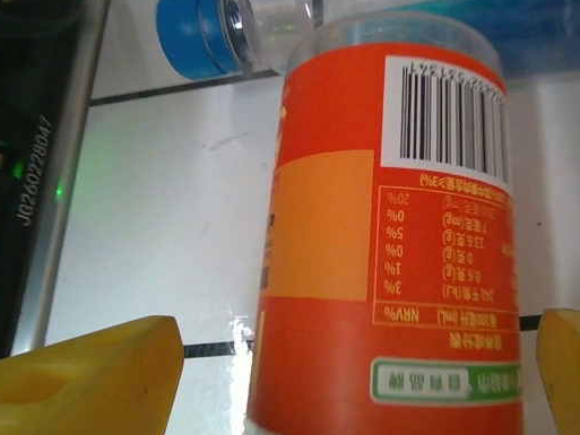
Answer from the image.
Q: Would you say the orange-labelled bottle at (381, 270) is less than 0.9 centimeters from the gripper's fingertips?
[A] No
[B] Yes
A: A
